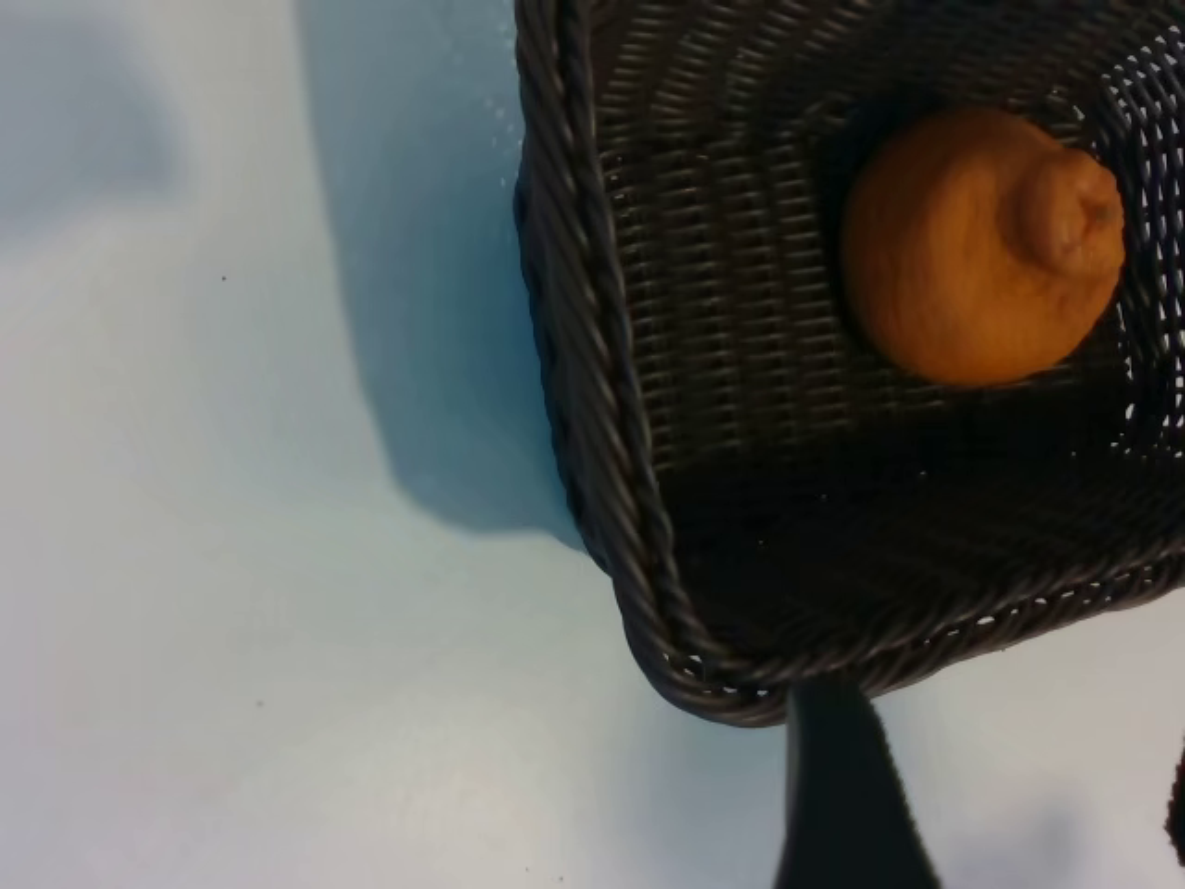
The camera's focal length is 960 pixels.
> Depth reading at the orange?
A. 341 millimeters
B. 617 millimeters
C. 1118 millimeters
D. 188 millimeters
D
> how wide the orange is?
A. 124 millimeters
B. 57 millimeters
B
